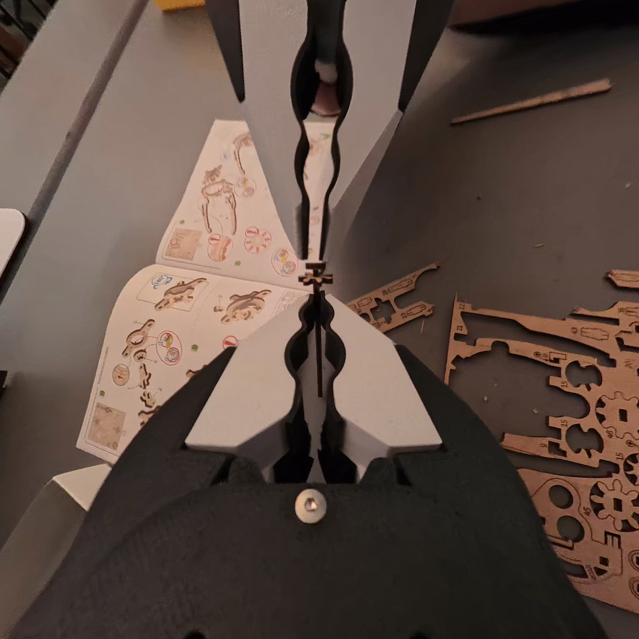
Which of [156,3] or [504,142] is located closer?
[504,142]

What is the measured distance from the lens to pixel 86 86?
31.9cm

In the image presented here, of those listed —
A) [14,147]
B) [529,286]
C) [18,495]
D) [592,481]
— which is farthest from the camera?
[14,147]

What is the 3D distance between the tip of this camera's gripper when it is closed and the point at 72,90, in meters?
0.430

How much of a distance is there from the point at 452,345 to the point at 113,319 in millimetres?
235

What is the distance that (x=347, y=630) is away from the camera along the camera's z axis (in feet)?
0.123

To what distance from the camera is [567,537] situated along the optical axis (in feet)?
0.427

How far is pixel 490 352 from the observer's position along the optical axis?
0.159 meters

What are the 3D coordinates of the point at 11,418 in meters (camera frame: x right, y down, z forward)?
(-0.241, 0.078, 0.210)

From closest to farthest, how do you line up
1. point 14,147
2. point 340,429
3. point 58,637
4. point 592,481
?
point 58,637 → point 340,429 → point 592,481 → point 14,147

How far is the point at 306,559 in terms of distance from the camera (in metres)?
0.044

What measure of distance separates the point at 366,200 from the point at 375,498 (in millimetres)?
199

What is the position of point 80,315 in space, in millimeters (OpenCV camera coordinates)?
(-201, -4, 226)

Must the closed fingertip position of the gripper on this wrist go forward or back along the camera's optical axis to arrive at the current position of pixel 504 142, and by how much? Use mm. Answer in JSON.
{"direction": "forward", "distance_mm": 42}

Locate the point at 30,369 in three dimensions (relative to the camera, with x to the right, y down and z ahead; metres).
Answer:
(-0.237, 0.041, 0.220)

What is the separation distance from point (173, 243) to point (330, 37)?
17.7 cm

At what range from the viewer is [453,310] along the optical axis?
0.163 metres

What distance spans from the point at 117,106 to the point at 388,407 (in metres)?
0.419

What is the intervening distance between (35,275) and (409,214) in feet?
1.098

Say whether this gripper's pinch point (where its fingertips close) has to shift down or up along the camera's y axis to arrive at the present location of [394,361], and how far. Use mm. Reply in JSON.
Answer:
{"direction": "down", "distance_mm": 28}

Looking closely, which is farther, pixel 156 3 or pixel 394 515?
pixel 156 3

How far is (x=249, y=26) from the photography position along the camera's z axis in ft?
0.319

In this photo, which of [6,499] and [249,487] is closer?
[249,487]

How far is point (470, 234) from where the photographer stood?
182mm

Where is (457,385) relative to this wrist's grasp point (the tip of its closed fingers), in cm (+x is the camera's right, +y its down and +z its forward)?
(8.2, 5.3, 0.5)

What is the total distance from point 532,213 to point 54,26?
648mm

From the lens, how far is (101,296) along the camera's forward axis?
22.7 cm
